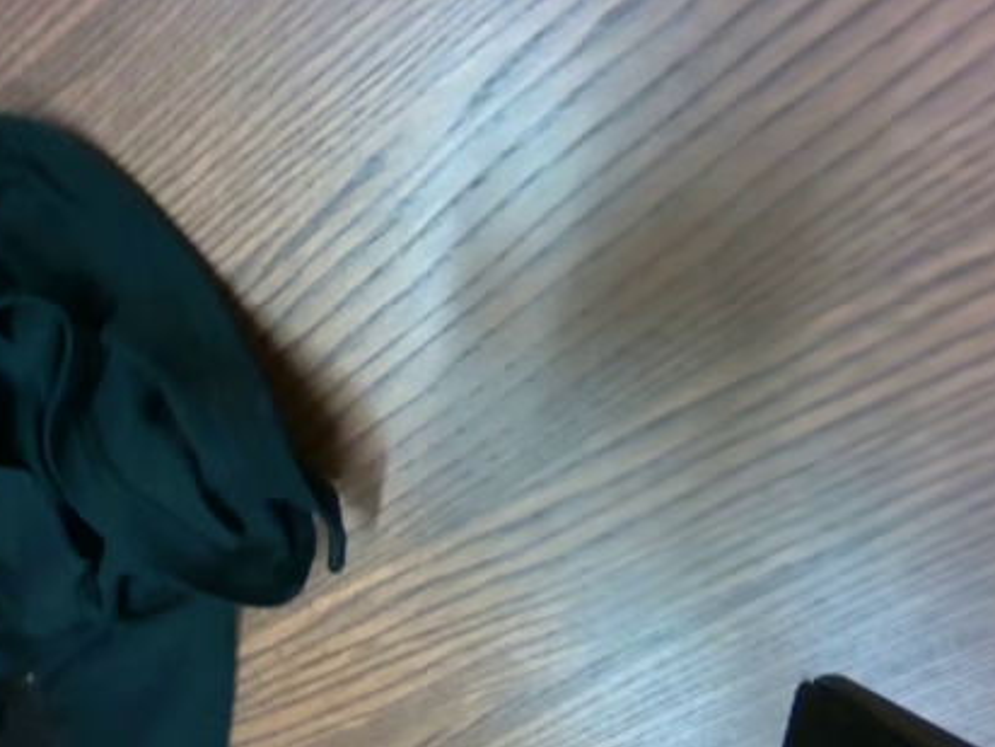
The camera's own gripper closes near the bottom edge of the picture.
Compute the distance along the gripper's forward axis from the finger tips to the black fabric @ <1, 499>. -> 17.1 cm
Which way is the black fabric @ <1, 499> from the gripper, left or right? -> left
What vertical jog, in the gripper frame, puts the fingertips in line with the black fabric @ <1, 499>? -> down: 6.8 cm
